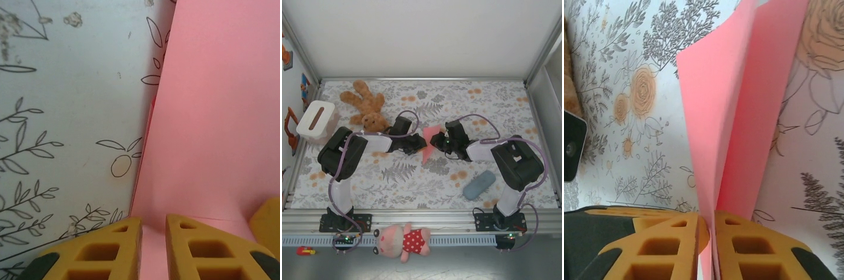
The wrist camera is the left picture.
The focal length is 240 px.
The distance between the lens and point [168, 239] is 0.080 meters.
Relative to the camera, point [71, 98] sits at a depth of 0.062 meters.
Along the camera's viewing axis, point [275, 139] is 0.089 meters out.
The pink paper located at [248, 102] sits 0.085 meters from the camera.
